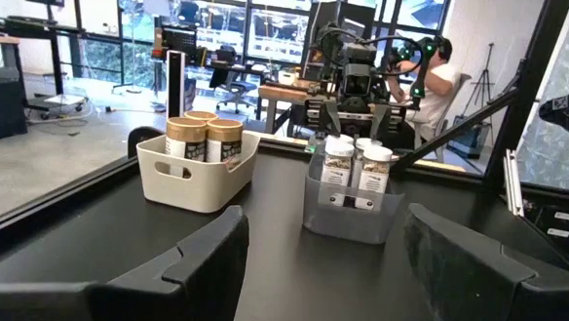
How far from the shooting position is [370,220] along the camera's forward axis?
1.411ft

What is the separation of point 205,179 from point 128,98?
3624mm

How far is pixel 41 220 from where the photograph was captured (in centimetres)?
38.5

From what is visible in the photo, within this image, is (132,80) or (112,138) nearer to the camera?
(112,138)

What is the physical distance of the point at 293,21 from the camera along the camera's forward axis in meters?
3.683

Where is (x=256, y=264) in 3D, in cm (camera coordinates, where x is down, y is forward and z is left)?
(12.0, 36.1, 3.2)

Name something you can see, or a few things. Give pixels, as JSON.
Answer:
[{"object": "person", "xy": [435, 81]}]

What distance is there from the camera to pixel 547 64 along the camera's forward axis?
23.68 inches

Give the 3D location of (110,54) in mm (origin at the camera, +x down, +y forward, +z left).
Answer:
(-1268, 3850, 2077)

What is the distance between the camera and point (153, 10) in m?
3.596

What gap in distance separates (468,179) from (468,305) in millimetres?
741

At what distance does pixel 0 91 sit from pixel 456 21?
4.430 metres

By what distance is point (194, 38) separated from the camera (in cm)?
335.4

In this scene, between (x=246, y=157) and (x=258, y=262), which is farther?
(x=246, y=157)

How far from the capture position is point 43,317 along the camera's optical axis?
1.42 inches

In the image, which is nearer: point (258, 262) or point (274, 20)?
point (258, 262)

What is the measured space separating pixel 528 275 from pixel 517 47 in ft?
15.027

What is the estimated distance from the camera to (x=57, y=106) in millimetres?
3136
